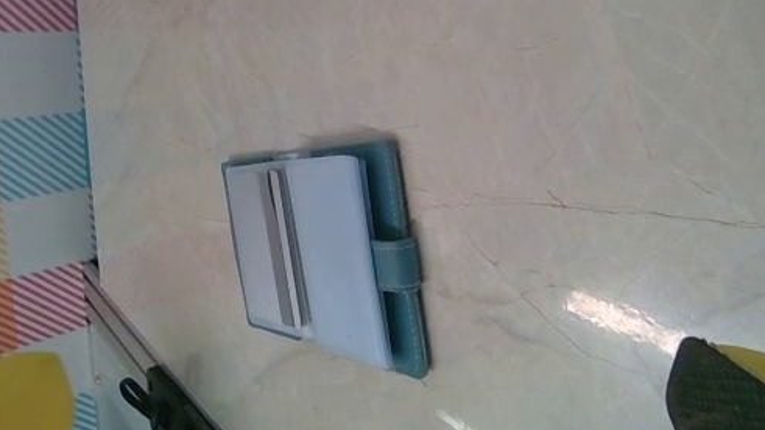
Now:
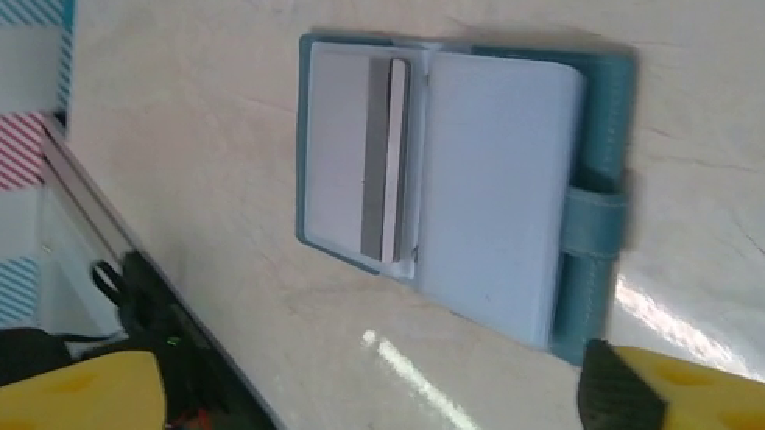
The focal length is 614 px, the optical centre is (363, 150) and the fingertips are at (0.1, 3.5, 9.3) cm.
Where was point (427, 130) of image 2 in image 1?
[295, 218]
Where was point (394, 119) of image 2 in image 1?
[279, 214]
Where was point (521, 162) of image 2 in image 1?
[344, 230]
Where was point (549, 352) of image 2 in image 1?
[398, 372]
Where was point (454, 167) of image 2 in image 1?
[313, 243]
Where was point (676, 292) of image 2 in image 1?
[459, 304]
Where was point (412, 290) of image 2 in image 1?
[319, 346]
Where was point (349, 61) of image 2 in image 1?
[247, 178]
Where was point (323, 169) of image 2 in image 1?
[249, 263]
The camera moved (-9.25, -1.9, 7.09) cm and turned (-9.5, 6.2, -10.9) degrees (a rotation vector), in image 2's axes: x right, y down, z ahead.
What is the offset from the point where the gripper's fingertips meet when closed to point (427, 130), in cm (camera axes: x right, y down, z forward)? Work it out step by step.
In image 1: (295, 218)
Lens distortion: small
Without the rotation = (295, 218) rotated by (9.5, -6.2, 10.9) degrees = (225, 96)
Shift in x = 225 - 427 = -202 px
Pixels from centre = 225 - 363 = -138 px
Depth = (focal length × move right - pixels from centre × move ahead) / shift = (614 × (-9.25) - (-138) × 7.09) / (-202) = (-5679.5 - (-978.42)) / (-202) = -4701.08 / (-202) = 23.3 cm
Right of the camera = (x - centre x) × depth / focal length = (427 - 363) × 23.3 / 614 = 2.4 cm
Down from the camera = (y - centre y) × depth / focal length = (130 - 150) × 23.3 / 614 = -0.8 cm
Offset = (right, down, depth) - fingertips = (2.4, -0.8, 23.3) - (0.1, 3.5, 9.3) = (2.3, -4.3, 14.0) cm
Between the fingers? no
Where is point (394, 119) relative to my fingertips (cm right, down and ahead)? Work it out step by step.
In image 1: (279, 214)
Lens distortion: small
Without the rotation = (279, 214) rotated by (9.5, -6.2, 10.9) degrees = (209, 89)
Shift in x = 209 - 394 = -185 px
Pixels from centre = 209 - 363 = -154 px
Depth = (focal length × move right - pixels from centre × move ahead) / shift = (614 × (-9.25) - (-154) × 7.09) / (-185) = (-5679.5 - (-1091.86)) / (-185) = -4587.64 / (-185) = 24.8 cm
Right of the camera = (x - centre x) × depth / focal length = (394 - 363) × 24.8 / 614 = 1.3 cm
Down from the camera = (y - centre y) × depth / focal length = (119 - 150) × 24.8 / 614 = -1.3 cm
Offset = (right, down, depth) - fingertips = (1.3, -1.3, 24.8) - (0.1, 3.5, 9.3) = (1.2, -4.8, 15.5) cm
Between the fingers? no
